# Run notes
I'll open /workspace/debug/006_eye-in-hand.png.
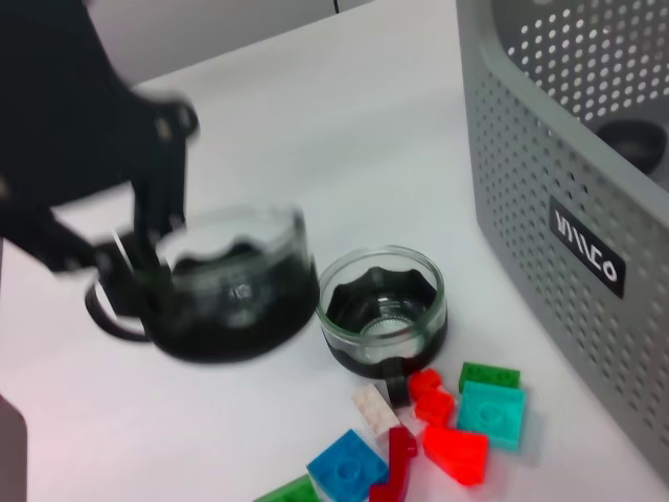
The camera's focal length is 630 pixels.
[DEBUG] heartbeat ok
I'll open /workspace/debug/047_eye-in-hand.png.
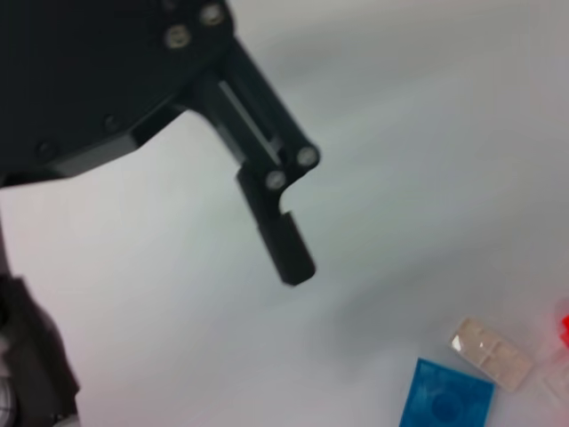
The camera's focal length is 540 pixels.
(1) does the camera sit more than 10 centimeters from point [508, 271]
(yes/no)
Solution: yes
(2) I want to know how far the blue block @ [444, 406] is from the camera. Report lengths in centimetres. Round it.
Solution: 23 centimeters
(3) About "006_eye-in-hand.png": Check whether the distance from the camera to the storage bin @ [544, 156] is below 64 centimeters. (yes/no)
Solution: yes
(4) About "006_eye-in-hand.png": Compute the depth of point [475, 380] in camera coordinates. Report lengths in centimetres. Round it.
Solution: 36 centimeters
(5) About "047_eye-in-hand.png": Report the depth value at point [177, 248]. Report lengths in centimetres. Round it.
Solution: 29 centimeters
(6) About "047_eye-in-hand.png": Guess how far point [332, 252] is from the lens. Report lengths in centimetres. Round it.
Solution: 27 centimeters
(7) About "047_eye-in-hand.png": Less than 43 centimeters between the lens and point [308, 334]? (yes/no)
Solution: yes
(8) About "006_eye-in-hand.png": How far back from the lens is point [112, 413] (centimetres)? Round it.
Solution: 41 centimeters
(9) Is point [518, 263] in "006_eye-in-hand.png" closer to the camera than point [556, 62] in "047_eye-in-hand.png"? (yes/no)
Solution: no
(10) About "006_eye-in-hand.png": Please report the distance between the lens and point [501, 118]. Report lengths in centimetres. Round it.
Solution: 33 centimeters
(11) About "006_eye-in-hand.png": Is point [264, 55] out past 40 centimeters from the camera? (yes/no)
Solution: yes
